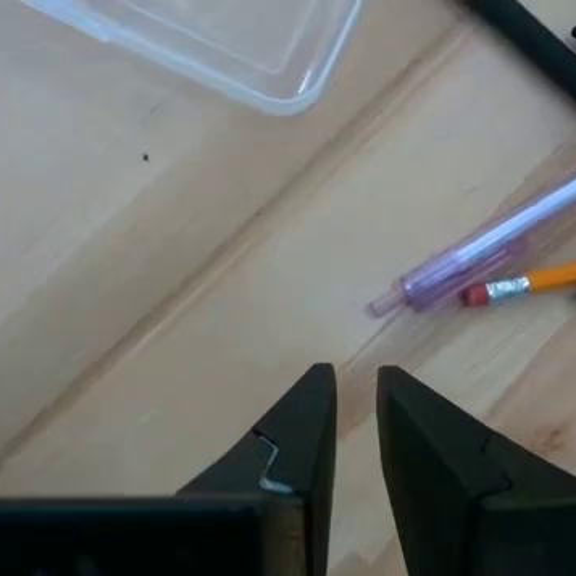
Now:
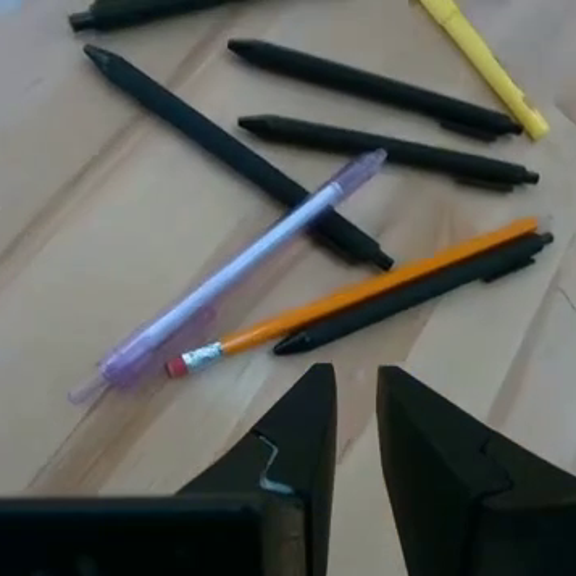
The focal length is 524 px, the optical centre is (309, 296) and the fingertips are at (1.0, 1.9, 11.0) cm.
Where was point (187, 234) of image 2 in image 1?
[501, 157]
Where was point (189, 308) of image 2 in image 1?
[497, 238]
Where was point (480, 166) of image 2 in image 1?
out of view
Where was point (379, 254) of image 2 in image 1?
out of view
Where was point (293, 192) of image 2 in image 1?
out of view
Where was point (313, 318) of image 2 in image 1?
out of view
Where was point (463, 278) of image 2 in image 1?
out of view
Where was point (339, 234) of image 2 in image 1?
out of view
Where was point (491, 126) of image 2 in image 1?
out of view
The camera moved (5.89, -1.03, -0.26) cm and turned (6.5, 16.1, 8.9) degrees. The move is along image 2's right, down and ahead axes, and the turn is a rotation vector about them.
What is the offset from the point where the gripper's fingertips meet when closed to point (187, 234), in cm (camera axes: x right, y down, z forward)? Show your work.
Same point in image 1: (501, 157)
Lens distortion: small
Corrected for the turn = (501, 157) rotated by (-6.5, -16.1, -8.9) degrees = (327, 210)
Disparity in x = 327 - 187 = 140 px
Pixels from centre = 327 - 309 = 18 px
Depth = (focal length * move right - pixels from centre * move ahead) / disparity = (524 * 5.89 - 18 * (-0.26)) / 140 = (3086.36 - (-4.68)) / 140 = 3091.04 / 140 = 22.1 cm
Right of the camera = (x - centre x) * depth / focal length = (187 - 309) * 22.1 / 524 = -5.1 cm
Down from the camera = (y - centre y) * depth / focal length = (234 - 296) * 22.1 / 524 = -2.6 cm
Offset = (right, down, depth) - fingertips = (-5.1, -2.6, 22.1) - (1.0, 1.9, 11.0) = (-6.1, -4.5, 11.1) cm
Between the fingers? no
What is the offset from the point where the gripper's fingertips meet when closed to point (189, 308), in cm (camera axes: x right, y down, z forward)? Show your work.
Same point in image 1: (497, 238)
Lens distortion: small
Corrected for the turn = (497, 238) rotated by (-6.5, -16.1, -8.9) degrees = (336, 284)
Disparity in x = 336 - 189 = 147 px
Pixels from centre = 336 - 309 = 27 px
Depth = (focal length * move right - pixels from centre * move ahead) / disparity = (524 * 5.89 - 27 * (-0.26)) / 147 = (3086.36 - (-7.02)) / 147 = 3093.38 / 147 = 21.0 cm
Right of the camera = (x - centre x) * depth / focal length = (189 - 309) * 21.0 / 524 = -4.8 cm
Down from the camera = (y - centre y) * depth / focal length = (308 - 296) * 21.0 / 524 = 0.5 cm
Offset = (right, down, depth) - fingertips = (-4.8, 0.5, 21.0) - (1.0, 1.9, 11.0) = (-5.8, -1.4, 10.0) cm
Between the fingers? no
